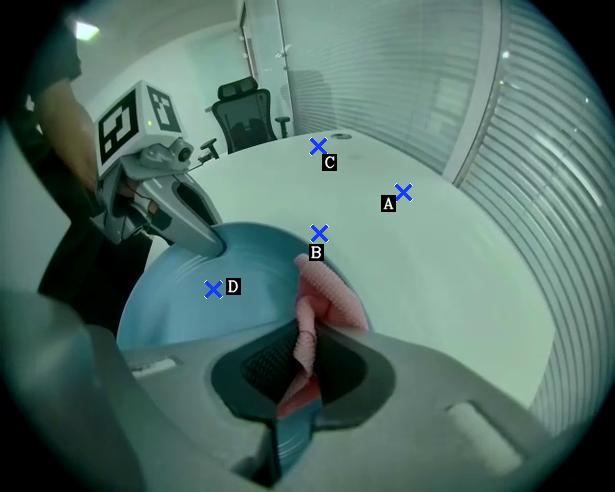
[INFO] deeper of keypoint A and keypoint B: Keypoint A.
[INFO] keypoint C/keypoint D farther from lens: Keypoint C.
